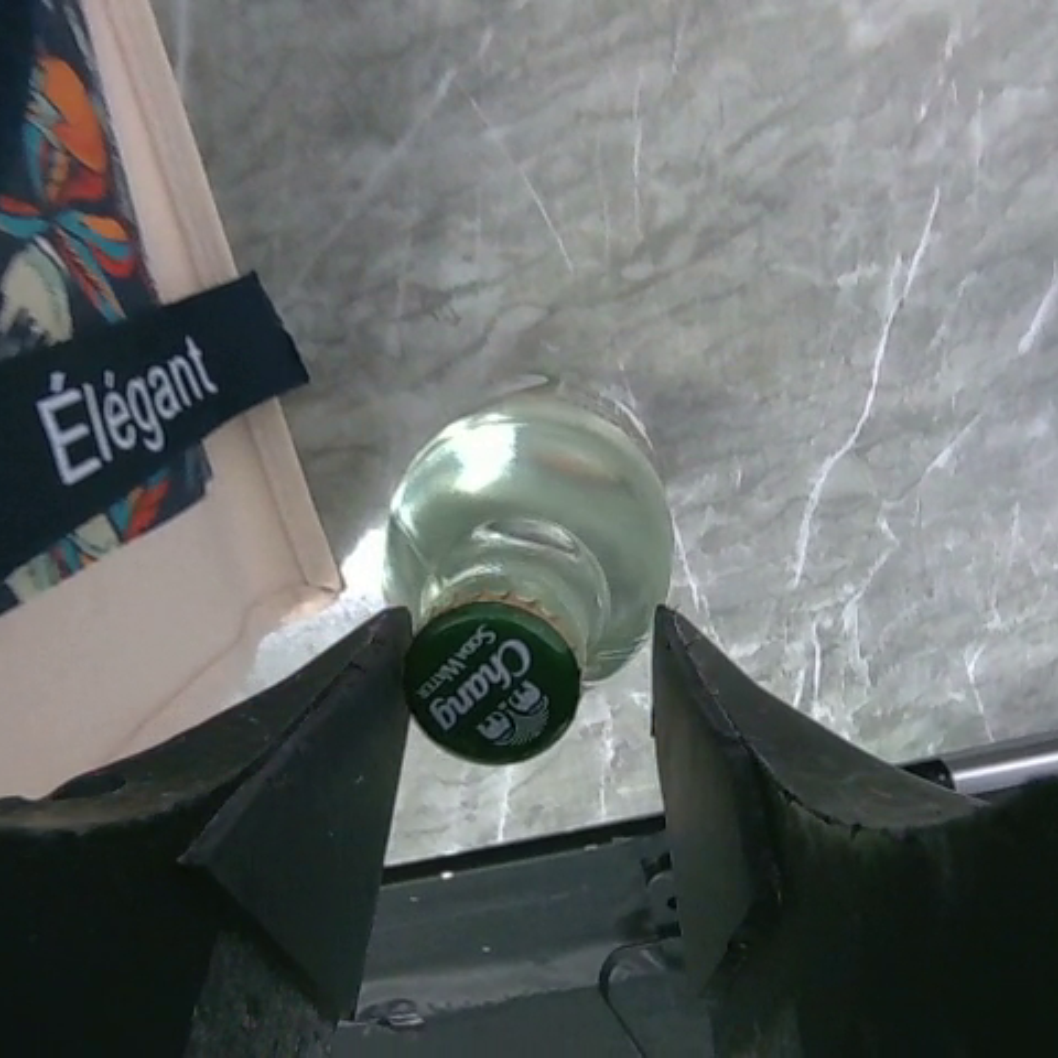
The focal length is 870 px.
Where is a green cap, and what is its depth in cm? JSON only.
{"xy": [490, 671], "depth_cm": 12.9}
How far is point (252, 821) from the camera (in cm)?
7.4
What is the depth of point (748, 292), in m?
0.274
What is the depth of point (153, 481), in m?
0.222
